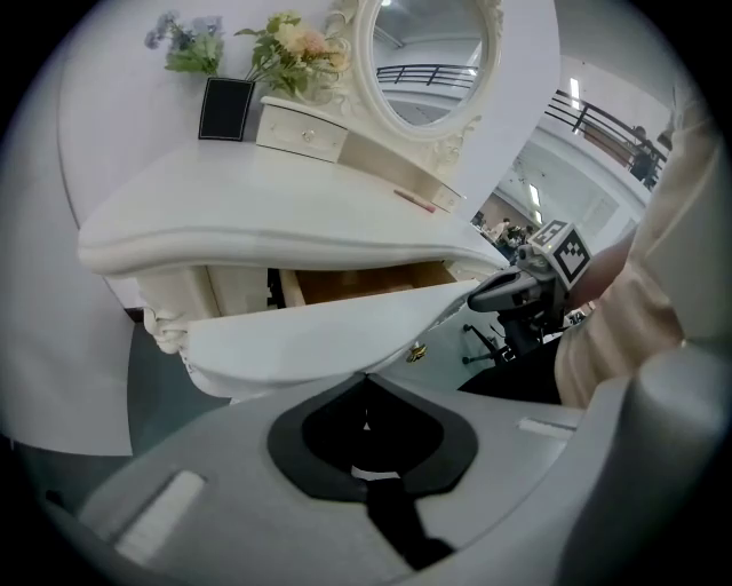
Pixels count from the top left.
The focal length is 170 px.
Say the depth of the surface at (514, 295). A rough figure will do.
about 198 millimetres
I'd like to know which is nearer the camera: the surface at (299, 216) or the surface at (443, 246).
the surface at (299, 216)
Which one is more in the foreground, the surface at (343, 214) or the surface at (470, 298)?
the surface at (343, 214)
